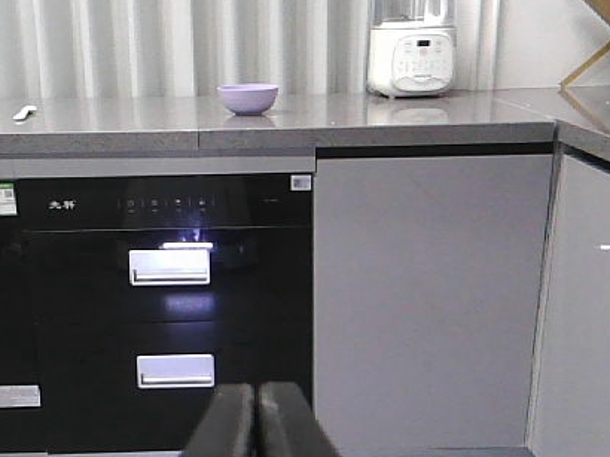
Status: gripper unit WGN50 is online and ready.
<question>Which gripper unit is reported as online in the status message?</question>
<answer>The gripper unit reported as online is WGN50.</answer>
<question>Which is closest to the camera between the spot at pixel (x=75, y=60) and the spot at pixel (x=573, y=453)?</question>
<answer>Between the spot at pixel (x=75, y=60) and the spot at pixel (x=573, y=453), the one more in the foreground is the spot at pixel (x=573, y=453).</answer>
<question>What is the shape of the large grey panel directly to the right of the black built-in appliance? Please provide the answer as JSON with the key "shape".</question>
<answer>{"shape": "rectangular"}</answer>
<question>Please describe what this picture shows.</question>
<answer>The picture shows a kitchen counter holding a bowl, a white appliance and a small pale utensil, with a black built-in appliance and grey cabinet panels below it and a dark gripper at the bottom edge.</answer>
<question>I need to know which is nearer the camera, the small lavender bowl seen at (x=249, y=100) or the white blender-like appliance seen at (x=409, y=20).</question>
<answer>Between the small lavender bowl seen at (x=249, y=100) and the white blender-like appliance seen at (x=409, y=20), the one more in the foreground is the small lavender bowl.</answer>
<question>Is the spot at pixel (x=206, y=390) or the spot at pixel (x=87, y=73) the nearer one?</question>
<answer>Checking the spot at pixel (x=206, y=390) against the spot at pixel (x=87, y=73), the one with less depth is the spot at pixel (x=206, y=390).</answer>
